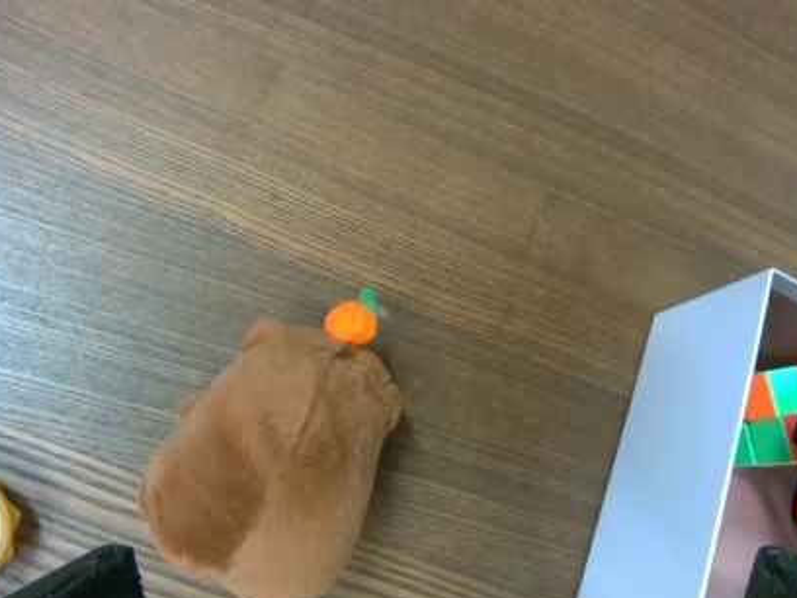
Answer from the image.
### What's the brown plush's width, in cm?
roughly 7.7 cm

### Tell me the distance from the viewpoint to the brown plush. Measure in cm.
roughly 21.8 cm

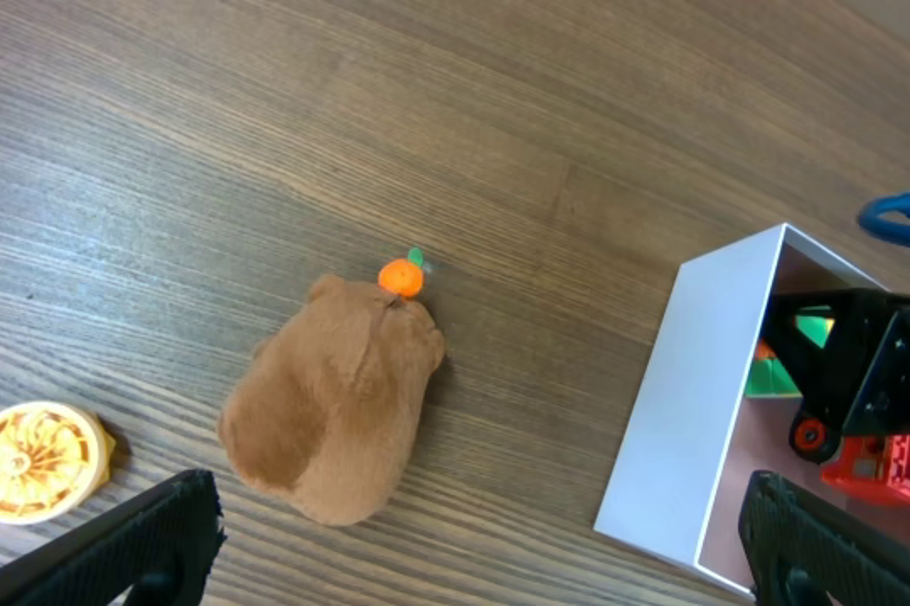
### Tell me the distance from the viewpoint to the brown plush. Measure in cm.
roughly 21.8 cm

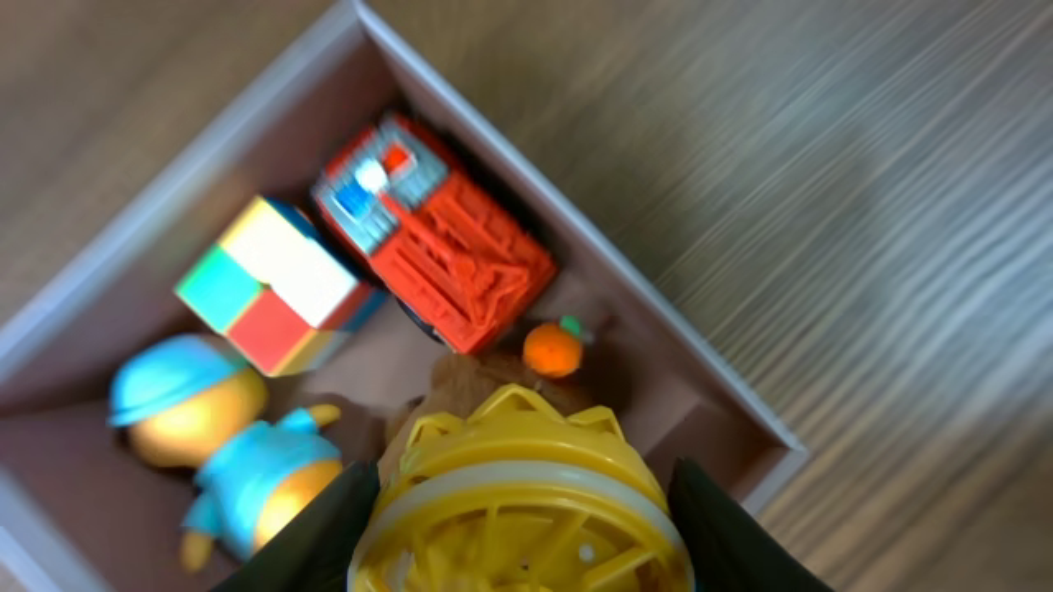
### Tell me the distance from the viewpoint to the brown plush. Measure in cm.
roughly 19.9 cm

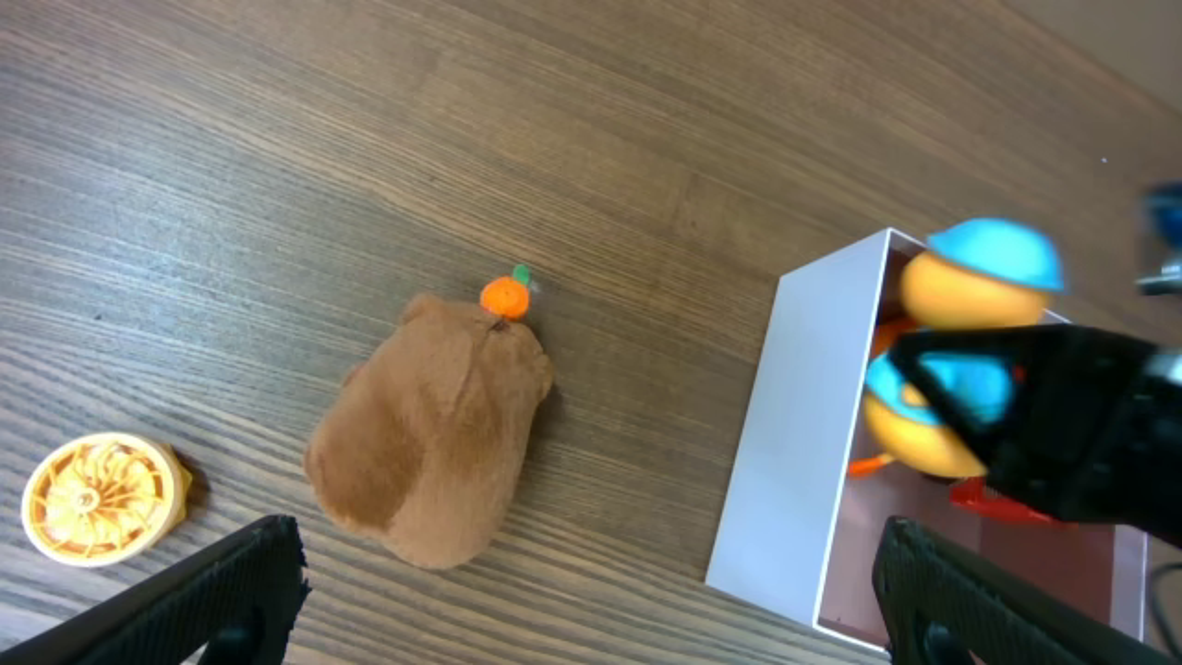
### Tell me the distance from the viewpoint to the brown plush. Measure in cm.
roughly 21.7 cm

